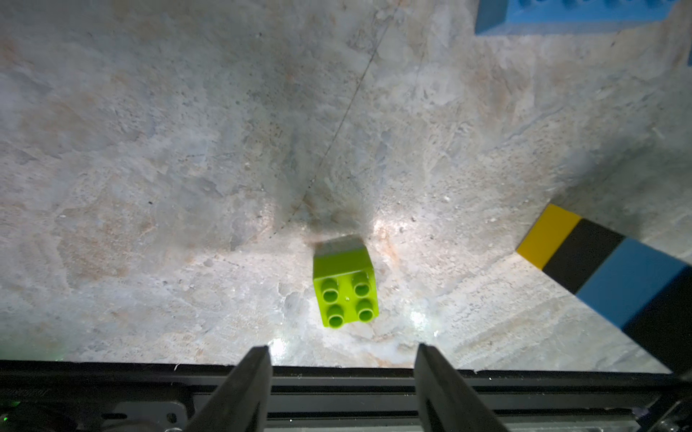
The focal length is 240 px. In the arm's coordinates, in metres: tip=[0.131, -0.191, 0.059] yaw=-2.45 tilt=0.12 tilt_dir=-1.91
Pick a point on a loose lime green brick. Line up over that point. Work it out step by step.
Loose lime green brick: at (346, 288)
Where the gripper would land: (336, 301)
Offset right in the image ≈ 0.006 m
Offset up in the image ≈ 0.004 m
Image right, in the arm's axes = (cos(yaw), sin(yaw)) = (cos(-2.45), sin(-2.45)) = (-0.770, -0.638)
Image up, in the arm's axes = (-sin(yaw), cos(yaw)) = (0.638, -0.770)
Move = offset right × image right + offset up × image up = 0.006 × (-0.770, -0.638) + 0.004 × (0.638, -0.770) = (-0.002, -0.007) m
New position = tip + move = (0.131, -0.191) + (-0.002, -0.007) = (0.129, -0.198) m
Length of the move = √((-0.002)² + (-0.007)²) = 0.007 m
Lined up before the move (within 0.02 m)? 0.007 < 0.02, so yes
